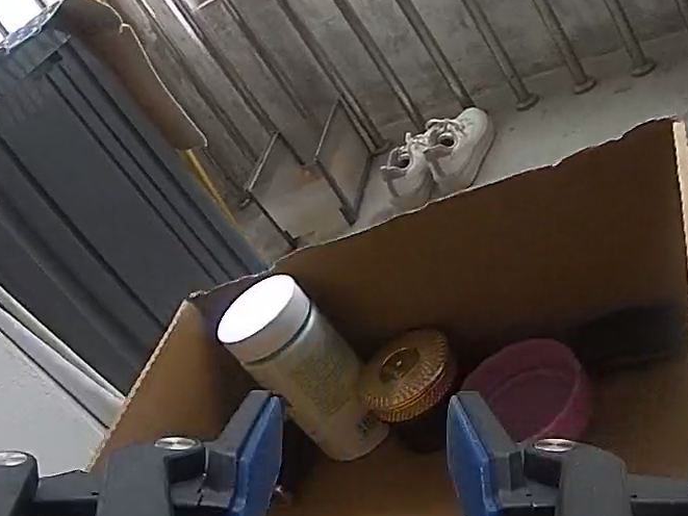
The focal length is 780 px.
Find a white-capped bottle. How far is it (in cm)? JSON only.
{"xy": [303, 359], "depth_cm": 41.0}
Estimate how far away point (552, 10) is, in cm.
162.0
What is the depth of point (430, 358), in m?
0.403
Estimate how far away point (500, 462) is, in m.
0.096
